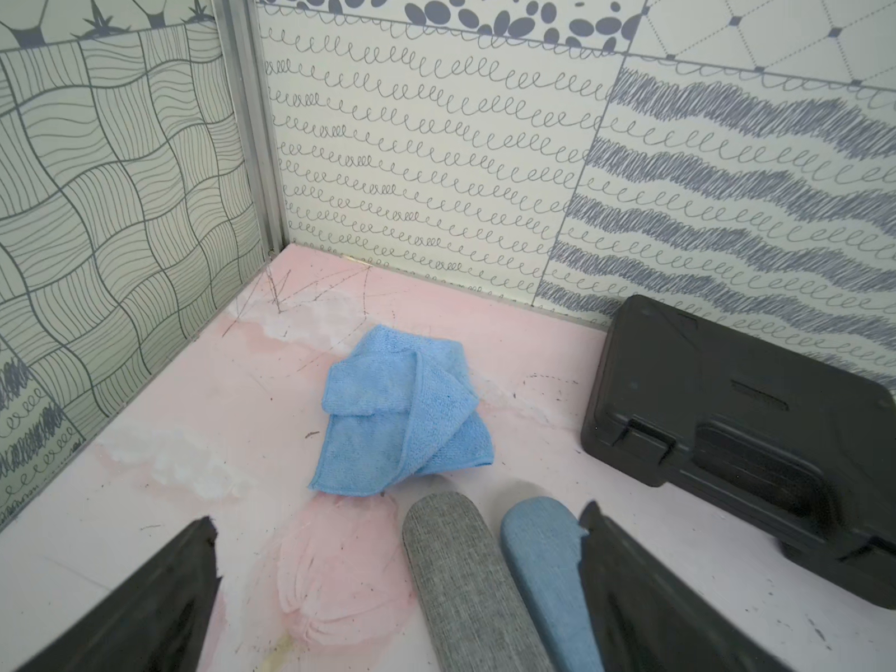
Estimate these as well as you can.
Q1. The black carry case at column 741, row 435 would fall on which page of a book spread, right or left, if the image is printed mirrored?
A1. Left

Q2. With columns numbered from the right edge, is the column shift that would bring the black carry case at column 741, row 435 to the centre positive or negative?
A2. Positive

